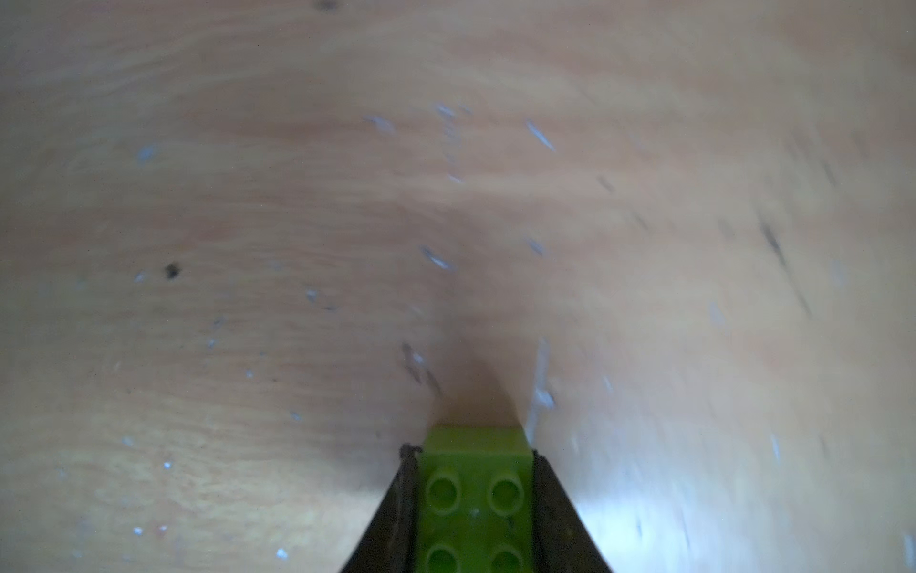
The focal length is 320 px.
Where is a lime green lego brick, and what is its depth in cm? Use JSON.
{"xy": [475, 462], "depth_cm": 8.1}
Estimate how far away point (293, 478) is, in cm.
11.0
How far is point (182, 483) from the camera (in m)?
0.11
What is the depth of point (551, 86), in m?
0.10
